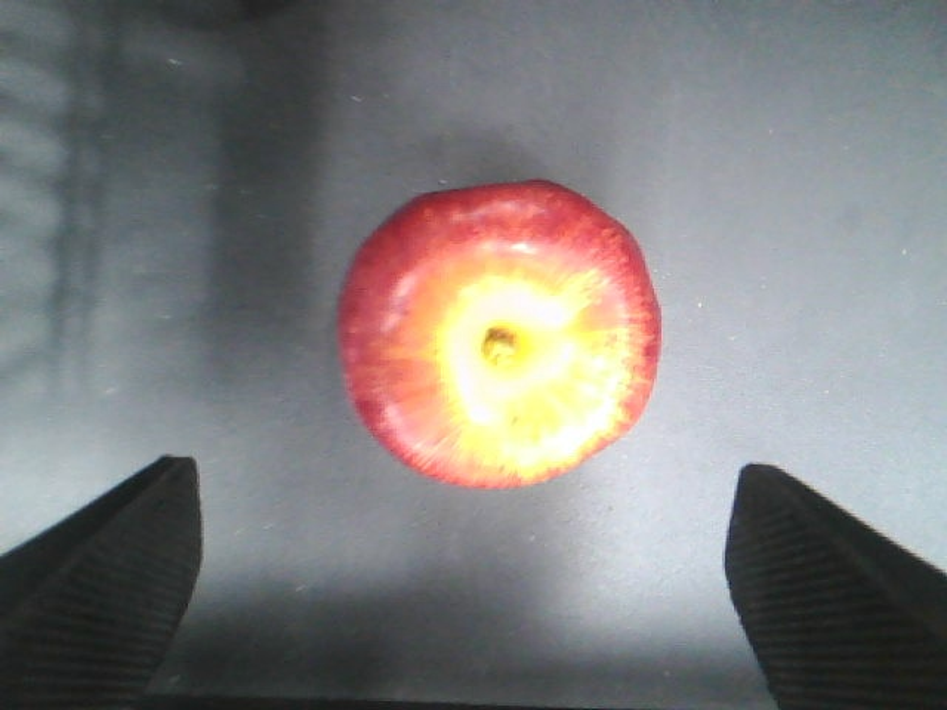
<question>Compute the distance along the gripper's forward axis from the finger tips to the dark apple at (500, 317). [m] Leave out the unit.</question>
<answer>0.04</answer>
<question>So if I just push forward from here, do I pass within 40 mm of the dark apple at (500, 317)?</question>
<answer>yes</answer>
